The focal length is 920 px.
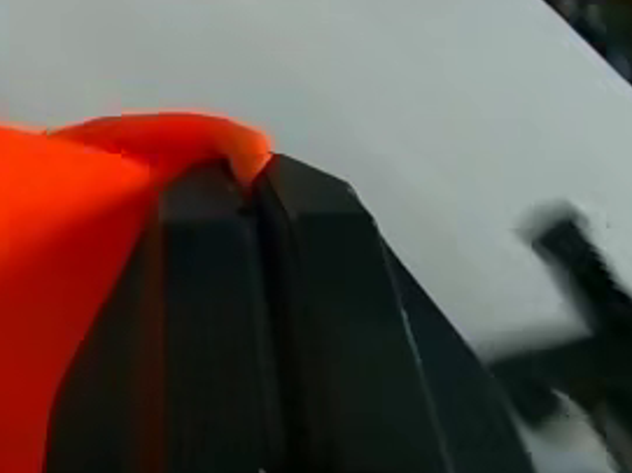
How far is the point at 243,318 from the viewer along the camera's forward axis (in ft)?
0.228

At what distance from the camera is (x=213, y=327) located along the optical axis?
0.068m

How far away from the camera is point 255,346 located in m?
0.068

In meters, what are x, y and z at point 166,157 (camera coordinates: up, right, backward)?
(0.008, -0.016, -0.096)

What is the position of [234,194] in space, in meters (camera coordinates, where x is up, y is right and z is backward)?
(0.004, -0.008, -0.087)

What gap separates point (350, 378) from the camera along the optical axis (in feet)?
0.215

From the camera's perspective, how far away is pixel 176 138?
0.314ft

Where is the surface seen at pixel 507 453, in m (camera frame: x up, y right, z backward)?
(-0.014, 0.012, -0.066)

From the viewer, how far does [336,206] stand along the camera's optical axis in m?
0.081

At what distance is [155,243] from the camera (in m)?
0.077

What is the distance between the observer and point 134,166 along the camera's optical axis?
3.81 inches

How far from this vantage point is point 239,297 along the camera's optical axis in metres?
0.071
